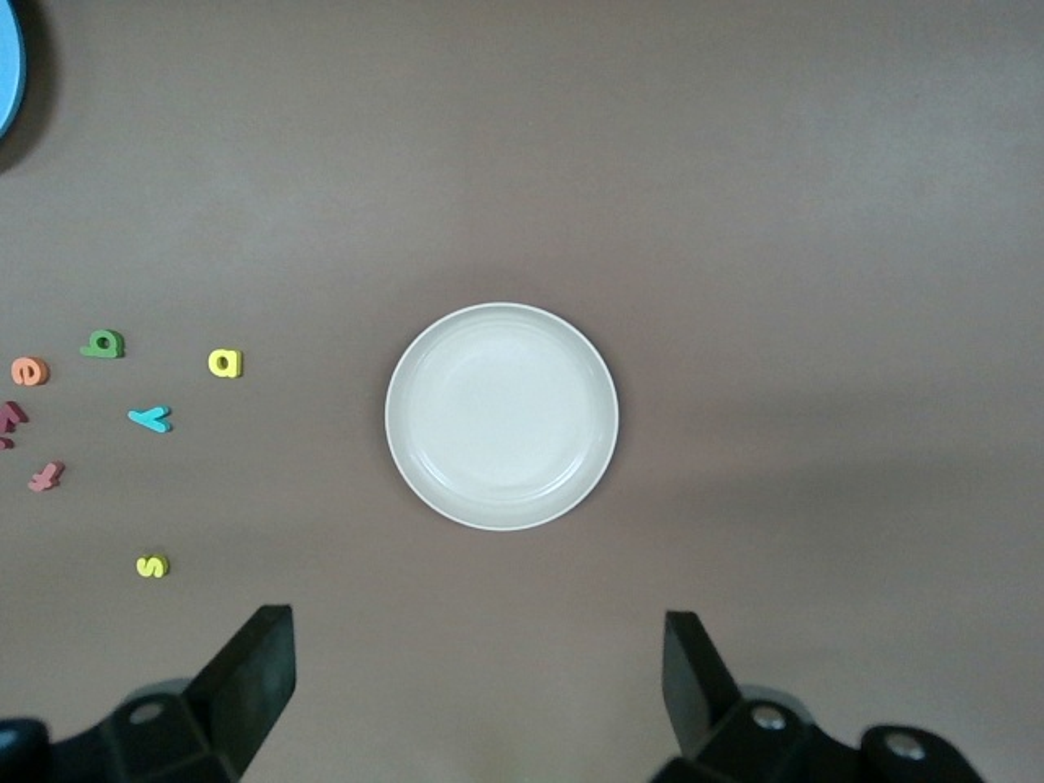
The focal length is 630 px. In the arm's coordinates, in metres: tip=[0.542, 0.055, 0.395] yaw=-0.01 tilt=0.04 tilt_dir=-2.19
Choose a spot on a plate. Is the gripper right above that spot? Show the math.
Plate: pixel (501, 411)
Spot straight below the gripper: (520, 393)
Gap right in the image ≈ -0.017 m
Gap up in the image ≈ -0.017 m
Image right, in the arm's axes = (cos(yaw), sin(yaw)) = (cos(-0.01), sin(-0.01)) = (1.000, -0.010)
Image up, in the arm's axes = (-sin(yaw), cos(yaw)) = (0.010, 1.000)
Move = gap right × image right + gap up × image up = -0.017 × (1.000, -0.010) + (-0.017) × (0.010, 1.000) = (-0.017, -0.017) m
Target = tip + move = (0.542, 0.055) + (-0.017, -0.017) = (0.525, 0.038) m
Length of the move = √((-0.017)² + (-0.017)²) = 0.024 m
Lined up (within 0.02 m)? 0.024 ≥ 0.02, so no
